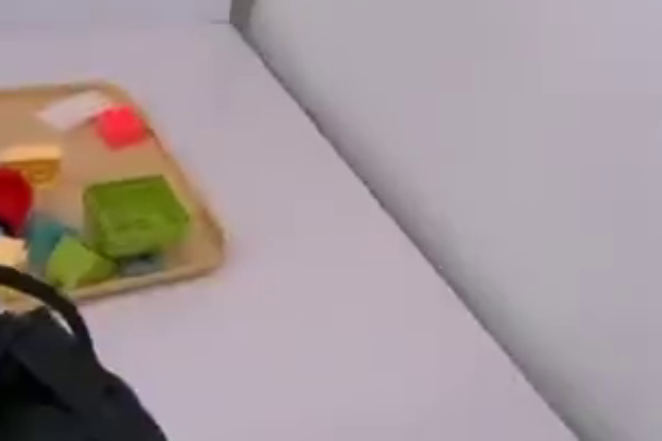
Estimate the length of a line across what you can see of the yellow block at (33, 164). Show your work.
Actual span ≈ 4.2 cm
Opposite edges: (3, 164), (60, 164)
Span in the image = 60 − 3 = 57 px
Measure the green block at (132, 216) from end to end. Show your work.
Actual span ≈ 7.1 cm
Opposite edges: (85, 226), (182, 207)
Span in the image = √((182 − 85)² + (226 − 207)²) = 99 px
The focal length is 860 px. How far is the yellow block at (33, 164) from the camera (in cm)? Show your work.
Depth = focal length × actual span ÷ span in the image = 860 × 4.2 ÷ 57 = 63.4 cm
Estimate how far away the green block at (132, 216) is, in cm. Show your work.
Depth = focal length × actual span ÷ span in the image = 860 × 7.1 ÷ 99 = 61.7 cm
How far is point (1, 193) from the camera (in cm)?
63.3
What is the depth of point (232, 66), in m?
0.940
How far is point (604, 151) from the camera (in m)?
0.607
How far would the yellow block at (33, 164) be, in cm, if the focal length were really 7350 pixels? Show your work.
Depth = focal length × actual span ÷ span in the image = 7350 × 4.2 ÷ 57 = 541.6 cm
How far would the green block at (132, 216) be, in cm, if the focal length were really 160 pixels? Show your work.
Depth = focal length × actual span ÷ span in the image = 160 × 7.1 ÷ 99 = 11.5 cm
